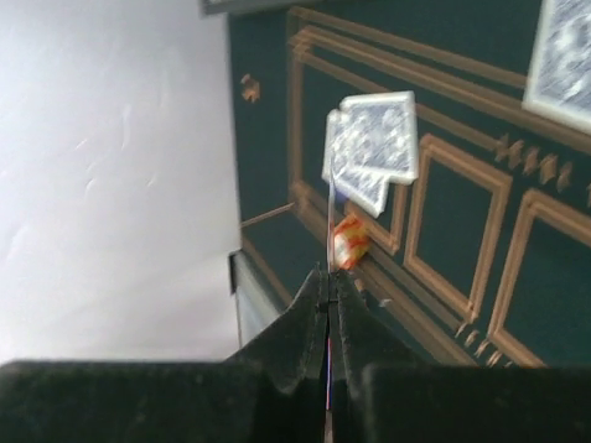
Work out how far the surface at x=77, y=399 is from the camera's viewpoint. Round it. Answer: 3 cm
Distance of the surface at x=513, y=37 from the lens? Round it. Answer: 24 cm
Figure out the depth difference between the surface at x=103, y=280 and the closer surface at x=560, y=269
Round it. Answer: 56 cm
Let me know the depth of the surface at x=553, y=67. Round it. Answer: 23 cm
